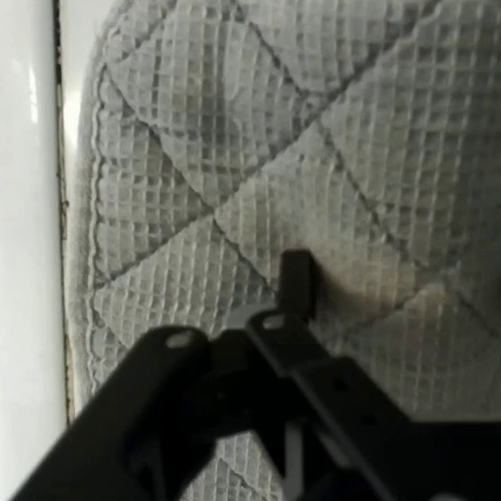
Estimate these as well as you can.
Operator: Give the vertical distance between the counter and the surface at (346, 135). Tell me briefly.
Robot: Relative to the counter, the height of the surface at (346, 135) is 6.3 cm.
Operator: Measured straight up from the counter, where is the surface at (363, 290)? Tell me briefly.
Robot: The surface at (363, 290) is 5.4 cm above the counter.
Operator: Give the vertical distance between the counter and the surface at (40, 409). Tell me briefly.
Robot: The surface at (40, 409) is 0.0 cm above the counter.
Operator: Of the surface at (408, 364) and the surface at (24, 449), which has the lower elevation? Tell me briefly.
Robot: The one that's lower is the surface at (24, 449).
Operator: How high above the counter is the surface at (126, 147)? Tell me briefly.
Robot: Measured up from the counter, the surface at (126, 147) is at 4.2 cm.
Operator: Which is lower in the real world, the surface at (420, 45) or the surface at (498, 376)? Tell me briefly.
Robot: Of the surface at (420, 45) and the surface at (498, 376), the surface at (498, 376) is lower.
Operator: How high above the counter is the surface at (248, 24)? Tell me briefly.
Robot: Relative to the counter, the height of the surface at (248, 24) is 6.1 cm.
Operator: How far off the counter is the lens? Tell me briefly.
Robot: The camera is 20.0 cm above the counter.
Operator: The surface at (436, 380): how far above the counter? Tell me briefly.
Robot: The surface at (436, 380) is 5.3 cm above the counter.
